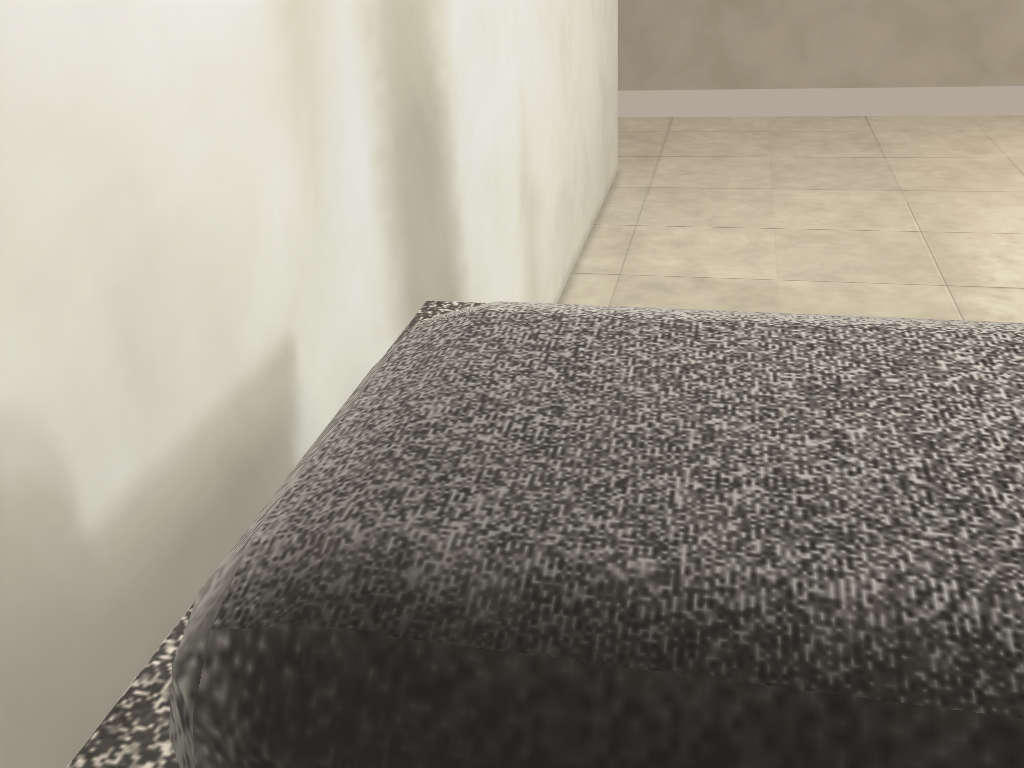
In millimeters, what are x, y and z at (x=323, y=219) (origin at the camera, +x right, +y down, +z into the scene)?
(-291, -254, 1399)

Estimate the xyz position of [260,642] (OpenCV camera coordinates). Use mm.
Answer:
(-117, 120, 420)

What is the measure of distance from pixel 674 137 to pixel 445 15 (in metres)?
3.824

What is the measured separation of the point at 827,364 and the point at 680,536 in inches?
8.08

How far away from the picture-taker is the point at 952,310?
123.71 inches

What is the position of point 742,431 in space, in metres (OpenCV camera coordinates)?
(0.130, 0.027, 0.511)

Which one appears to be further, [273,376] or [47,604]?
[273,376]

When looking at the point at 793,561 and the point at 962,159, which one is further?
the point at 962,159

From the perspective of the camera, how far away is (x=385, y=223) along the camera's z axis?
1.652 meters

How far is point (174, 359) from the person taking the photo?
3.413 ft

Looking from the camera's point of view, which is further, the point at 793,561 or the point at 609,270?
the point at 609,270

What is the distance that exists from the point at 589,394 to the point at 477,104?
1.773 meters

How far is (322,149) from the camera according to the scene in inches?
54.37

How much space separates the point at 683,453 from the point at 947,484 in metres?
0.132

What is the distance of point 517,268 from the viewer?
271.3 cm

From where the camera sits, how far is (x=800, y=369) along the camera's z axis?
1.873 ft

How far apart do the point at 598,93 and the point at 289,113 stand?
119.45 inches

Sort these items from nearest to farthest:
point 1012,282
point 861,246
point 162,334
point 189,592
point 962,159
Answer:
point 162,334
point 189,592
point 1012,282
point 861,246
point 962,159

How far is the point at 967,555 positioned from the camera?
40.8 cm

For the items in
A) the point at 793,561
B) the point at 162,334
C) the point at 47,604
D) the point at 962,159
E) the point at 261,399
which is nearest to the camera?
the point at 793,561

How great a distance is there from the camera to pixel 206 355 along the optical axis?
43.48 inches

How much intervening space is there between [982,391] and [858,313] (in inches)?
110.21

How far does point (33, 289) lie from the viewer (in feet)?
2.697
